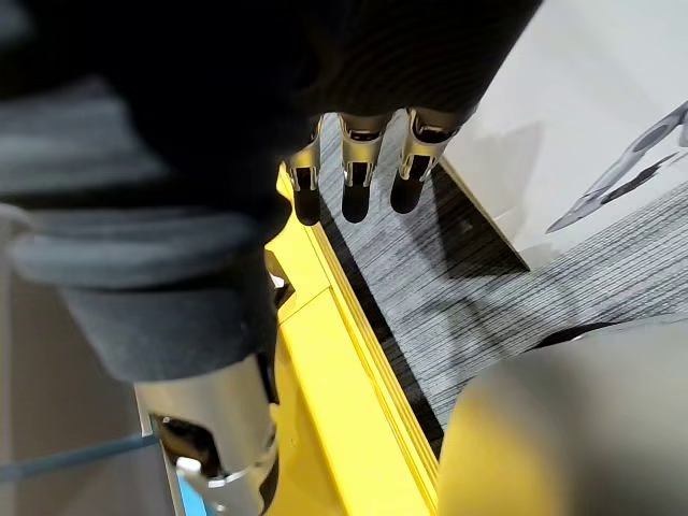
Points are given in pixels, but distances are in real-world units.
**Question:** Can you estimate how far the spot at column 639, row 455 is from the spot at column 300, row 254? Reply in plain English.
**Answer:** About 46.8 cm apart.

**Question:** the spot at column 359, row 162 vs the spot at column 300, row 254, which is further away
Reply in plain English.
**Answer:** The spot at column 300, row 254 is further away.

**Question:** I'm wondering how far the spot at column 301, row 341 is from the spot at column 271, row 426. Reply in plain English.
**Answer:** About 44.6 cm, straight-line.

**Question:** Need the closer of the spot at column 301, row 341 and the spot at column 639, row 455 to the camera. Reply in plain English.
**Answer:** Looks like the spot at column 639, row 455.

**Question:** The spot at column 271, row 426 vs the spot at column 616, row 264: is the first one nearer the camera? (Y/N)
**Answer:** Y

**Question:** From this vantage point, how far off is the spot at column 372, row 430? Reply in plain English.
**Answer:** It's 43.2 cm away.

